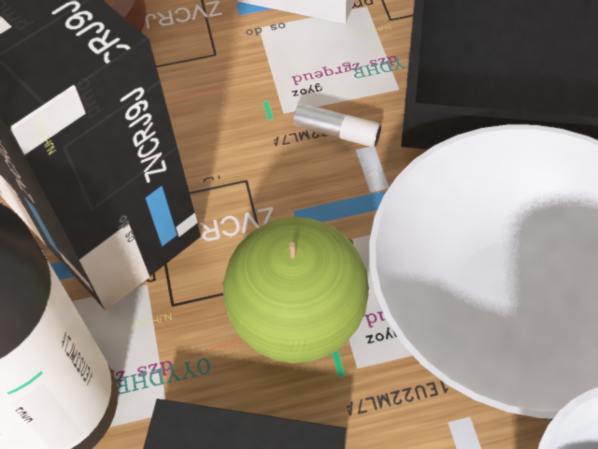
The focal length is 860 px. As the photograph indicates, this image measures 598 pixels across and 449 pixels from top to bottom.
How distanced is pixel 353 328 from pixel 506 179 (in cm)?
12.5

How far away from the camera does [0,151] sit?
37.6cm

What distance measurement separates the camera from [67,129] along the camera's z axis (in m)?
0.34

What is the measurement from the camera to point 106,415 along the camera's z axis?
0.41 m

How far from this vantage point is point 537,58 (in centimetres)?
52.6

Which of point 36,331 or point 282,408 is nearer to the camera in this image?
point 36,331

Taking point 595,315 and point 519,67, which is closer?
point 595,315

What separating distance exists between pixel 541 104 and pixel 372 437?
0.742ft

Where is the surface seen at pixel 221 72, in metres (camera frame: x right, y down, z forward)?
(-0.048, -0.095, 0.534)

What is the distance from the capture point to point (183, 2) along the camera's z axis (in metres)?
0.57

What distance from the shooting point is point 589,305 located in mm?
435

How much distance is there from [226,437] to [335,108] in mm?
216

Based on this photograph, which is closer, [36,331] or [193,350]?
[36,331]

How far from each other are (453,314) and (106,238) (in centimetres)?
17.7

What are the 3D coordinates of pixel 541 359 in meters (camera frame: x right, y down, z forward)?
(0.119, 0.066, 0.421)

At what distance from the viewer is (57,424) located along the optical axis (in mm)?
371

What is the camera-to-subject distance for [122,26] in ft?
1.13
